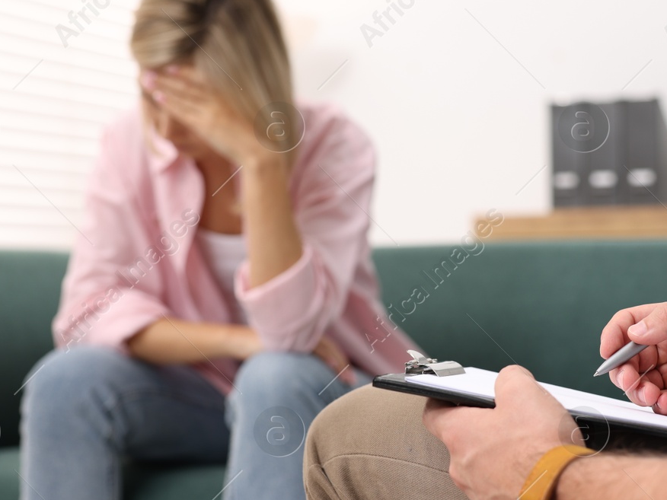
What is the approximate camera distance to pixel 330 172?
1498 millimetres

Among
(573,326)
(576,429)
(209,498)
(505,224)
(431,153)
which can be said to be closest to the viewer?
(576,429)

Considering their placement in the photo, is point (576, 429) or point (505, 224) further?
point (505, 224)

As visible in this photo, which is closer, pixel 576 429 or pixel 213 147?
pixel 576 429

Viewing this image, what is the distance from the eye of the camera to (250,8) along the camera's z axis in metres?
1.48

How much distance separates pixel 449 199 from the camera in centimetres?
307

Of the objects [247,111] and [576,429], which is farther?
[247,111]

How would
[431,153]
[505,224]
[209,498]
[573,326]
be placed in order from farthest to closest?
1. [431,153]
2. [505,224]
3. [573,326]
4. [209,498]

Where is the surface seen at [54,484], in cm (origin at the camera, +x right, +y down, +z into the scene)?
(-35, 30, 122)

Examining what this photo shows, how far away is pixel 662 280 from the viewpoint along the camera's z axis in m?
1.39

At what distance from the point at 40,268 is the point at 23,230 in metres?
0.87

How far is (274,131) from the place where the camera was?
147 centimetres

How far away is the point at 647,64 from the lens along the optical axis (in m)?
2.74

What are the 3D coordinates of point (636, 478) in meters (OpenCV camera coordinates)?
(0.17, 0.13, 0.49)

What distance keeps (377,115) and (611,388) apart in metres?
1.90

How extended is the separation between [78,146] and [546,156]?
1.41m

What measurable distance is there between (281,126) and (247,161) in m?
0.11

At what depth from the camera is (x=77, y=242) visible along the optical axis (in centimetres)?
151

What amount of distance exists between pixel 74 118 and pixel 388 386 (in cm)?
234

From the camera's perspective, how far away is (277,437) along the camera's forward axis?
3.73 feet

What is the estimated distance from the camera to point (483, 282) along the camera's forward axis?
1.58 m

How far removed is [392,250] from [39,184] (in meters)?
1.32

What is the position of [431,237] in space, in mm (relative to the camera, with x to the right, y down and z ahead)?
(326, -43, 3074)
